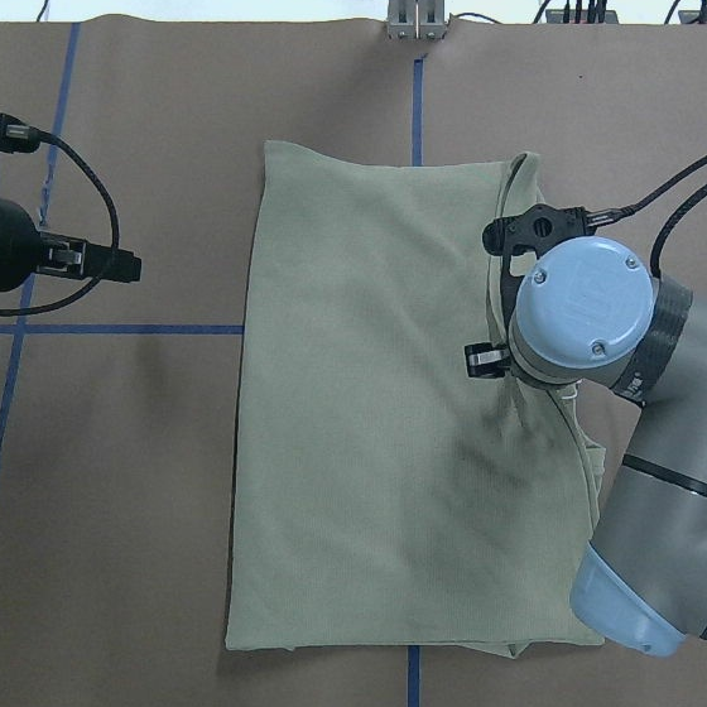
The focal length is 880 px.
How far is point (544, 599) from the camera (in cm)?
80.1
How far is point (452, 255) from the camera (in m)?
0.923
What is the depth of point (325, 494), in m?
0.835
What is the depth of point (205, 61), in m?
1.024
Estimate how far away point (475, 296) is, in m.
0.907
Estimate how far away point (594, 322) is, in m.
0.511
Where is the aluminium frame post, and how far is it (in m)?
(415, 10), 0.986 m
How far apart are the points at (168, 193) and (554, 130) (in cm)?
43.2
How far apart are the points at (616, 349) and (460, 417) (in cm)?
35.3
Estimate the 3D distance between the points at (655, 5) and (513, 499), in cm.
77.3
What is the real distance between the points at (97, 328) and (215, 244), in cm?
14.9
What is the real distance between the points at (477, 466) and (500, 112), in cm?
42.6
